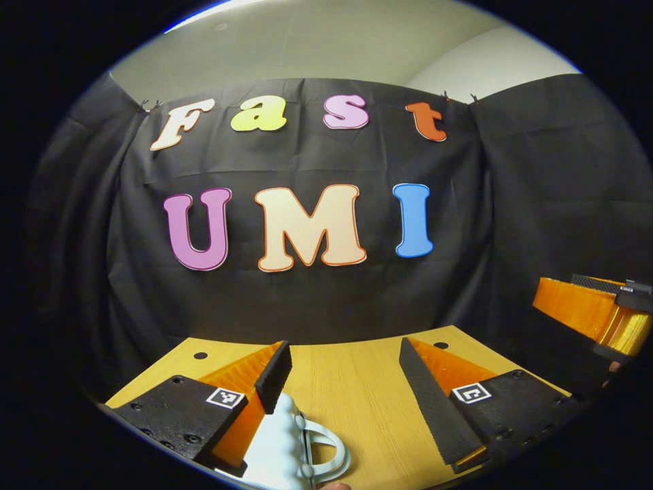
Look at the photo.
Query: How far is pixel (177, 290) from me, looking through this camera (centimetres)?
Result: 66.3 centimetres, roughly.
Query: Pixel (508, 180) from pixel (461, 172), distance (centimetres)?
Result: About 23.7 centimetres.
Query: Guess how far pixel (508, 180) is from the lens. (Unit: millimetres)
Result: Its depth is about 658 millimetres.
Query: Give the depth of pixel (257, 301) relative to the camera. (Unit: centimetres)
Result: Pixel (257, 301) sits about 68.3 centimetres away.
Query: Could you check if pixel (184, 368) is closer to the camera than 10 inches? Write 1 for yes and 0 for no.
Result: 0
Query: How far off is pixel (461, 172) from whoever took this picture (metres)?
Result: Estimated at 0.737 metres.
